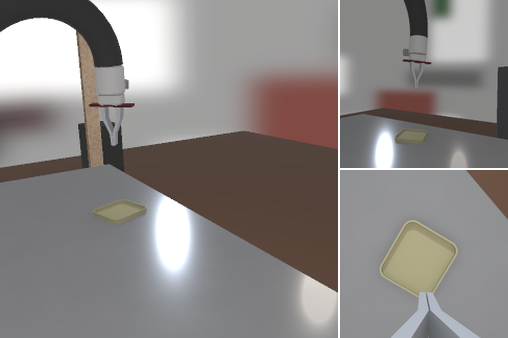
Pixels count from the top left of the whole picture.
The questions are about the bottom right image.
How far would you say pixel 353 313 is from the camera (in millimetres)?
318

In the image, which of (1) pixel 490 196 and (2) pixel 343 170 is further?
(1) pixel 490 196

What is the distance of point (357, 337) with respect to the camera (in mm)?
322

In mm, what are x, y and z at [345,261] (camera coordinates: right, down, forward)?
(-139, 13, 310)

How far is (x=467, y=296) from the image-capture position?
32.4 cm

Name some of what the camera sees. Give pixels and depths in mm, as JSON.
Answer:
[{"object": "tray", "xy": [418, 258], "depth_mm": 312}]

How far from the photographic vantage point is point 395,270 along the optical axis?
1.022ft

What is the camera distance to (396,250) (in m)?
0.31

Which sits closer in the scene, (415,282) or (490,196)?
(415,282)

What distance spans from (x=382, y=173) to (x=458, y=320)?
0.29 m

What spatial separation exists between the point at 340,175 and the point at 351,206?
0.06 meters

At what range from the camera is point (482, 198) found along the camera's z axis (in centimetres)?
31.1

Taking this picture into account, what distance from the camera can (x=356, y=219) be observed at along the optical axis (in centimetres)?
30.4

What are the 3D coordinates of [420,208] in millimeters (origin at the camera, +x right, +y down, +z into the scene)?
(-6, -79, 307)

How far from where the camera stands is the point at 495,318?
33.0 cm

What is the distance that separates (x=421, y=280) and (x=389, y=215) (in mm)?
127

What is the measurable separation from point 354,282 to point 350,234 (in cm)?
8.4
